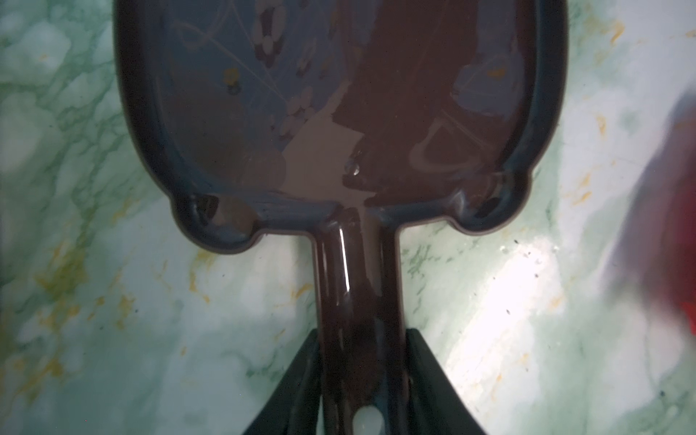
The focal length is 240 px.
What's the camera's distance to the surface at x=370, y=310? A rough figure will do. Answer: Depth: 9 cm.
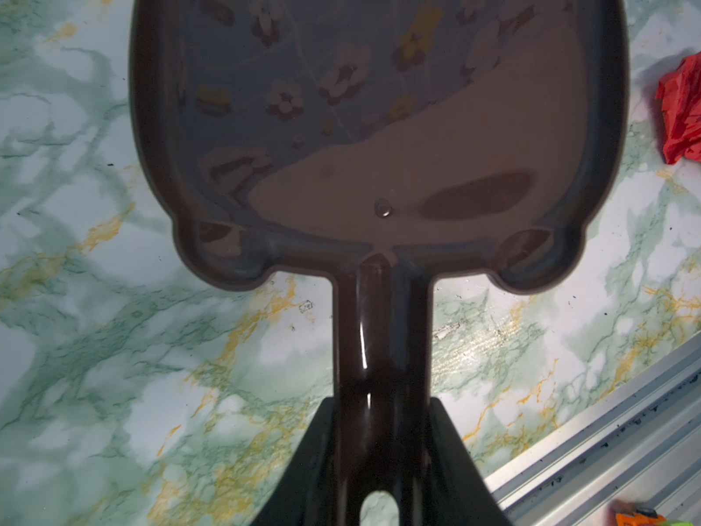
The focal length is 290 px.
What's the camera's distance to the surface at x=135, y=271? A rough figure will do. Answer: Depth: 19 cm.
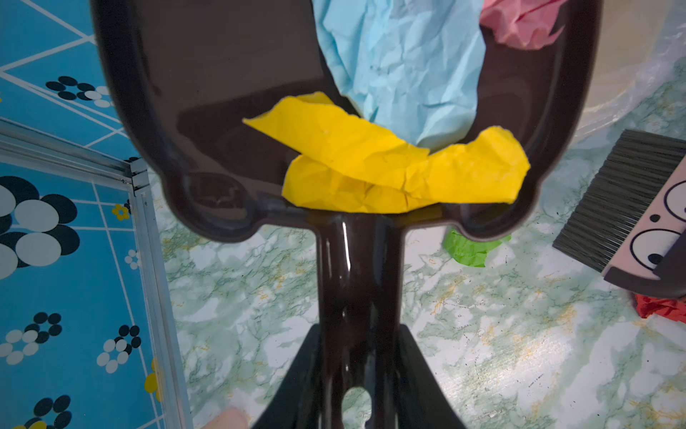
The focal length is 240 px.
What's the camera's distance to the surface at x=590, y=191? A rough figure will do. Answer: Depth: 29 cm.
